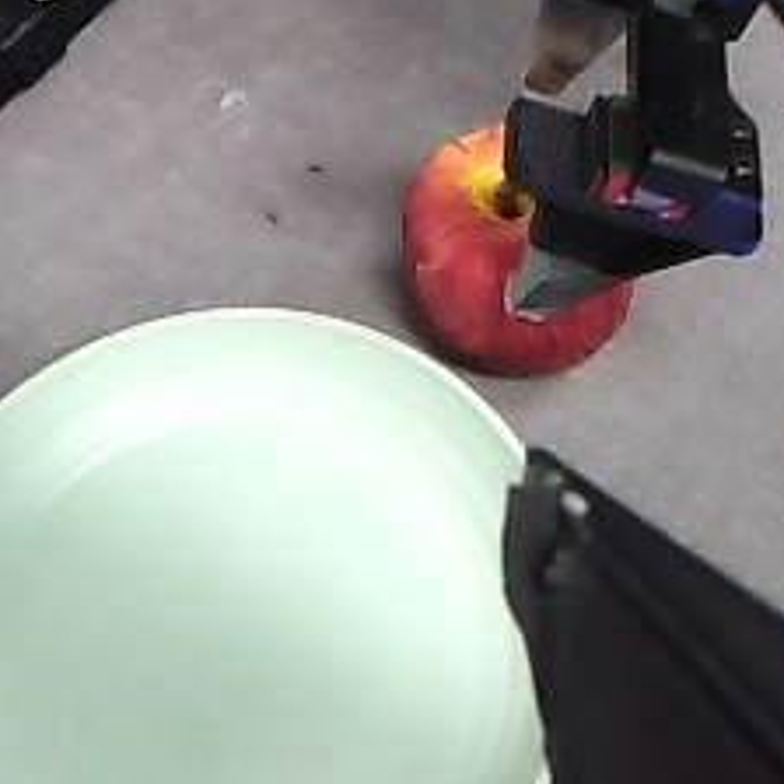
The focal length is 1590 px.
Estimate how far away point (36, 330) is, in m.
0.544
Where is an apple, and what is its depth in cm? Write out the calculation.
Location: (467, 222)
Endpoints: (417, 170), (575, 362)
Apparent size = sqrt((575 - 417)^2 + (362 - 170)^2) = 249 px
Real size ≈ 7.4 cm
Depth = focal length * real size / apparent size = 1590 * 7.4 / 249 = 47.3 cm
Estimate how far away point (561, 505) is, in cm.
12.0
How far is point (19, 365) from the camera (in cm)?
53.6
